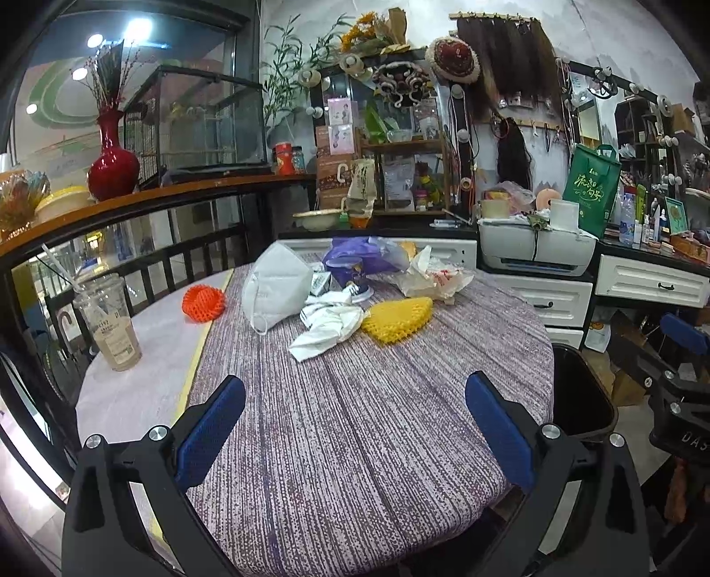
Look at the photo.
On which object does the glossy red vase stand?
The red vase stands on the curved wooden ledge.
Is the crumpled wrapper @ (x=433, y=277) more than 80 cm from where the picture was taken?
no
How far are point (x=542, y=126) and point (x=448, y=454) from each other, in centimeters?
133.8
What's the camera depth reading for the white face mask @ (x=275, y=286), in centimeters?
36.2
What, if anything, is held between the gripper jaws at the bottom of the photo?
Nothing
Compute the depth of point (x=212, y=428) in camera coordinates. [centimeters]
7.8
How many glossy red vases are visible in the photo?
There is one glossy red vase.
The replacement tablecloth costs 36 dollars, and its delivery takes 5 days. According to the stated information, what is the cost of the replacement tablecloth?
36 dollars
